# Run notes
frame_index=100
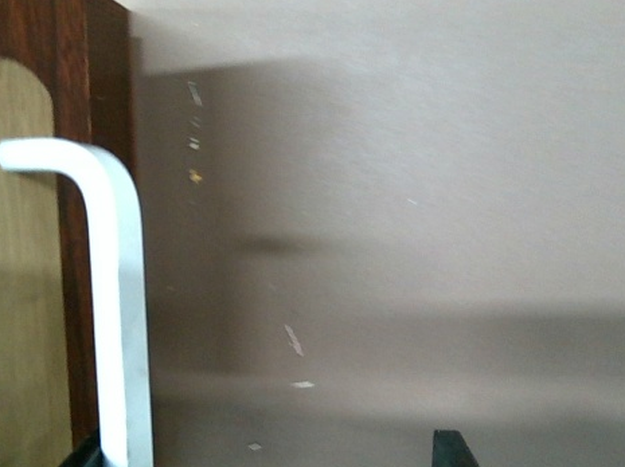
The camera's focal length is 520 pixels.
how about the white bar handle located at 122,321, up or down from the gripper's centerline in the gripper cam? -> up
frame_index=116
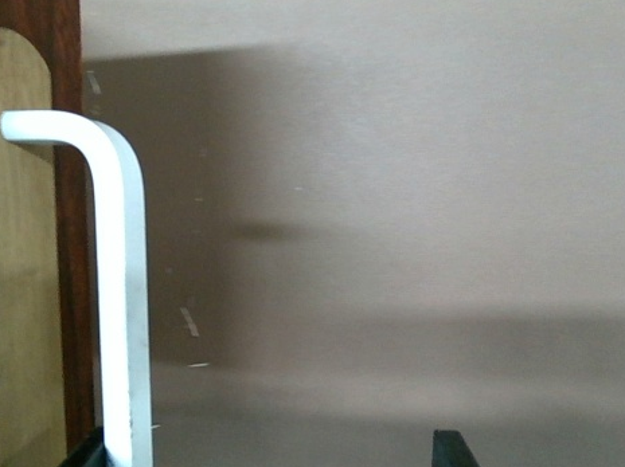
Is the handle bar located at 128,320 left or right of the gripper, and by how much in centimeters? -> left 3 cm
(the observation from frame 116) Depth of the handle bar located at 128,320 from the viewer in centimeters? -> roughly 12 cm
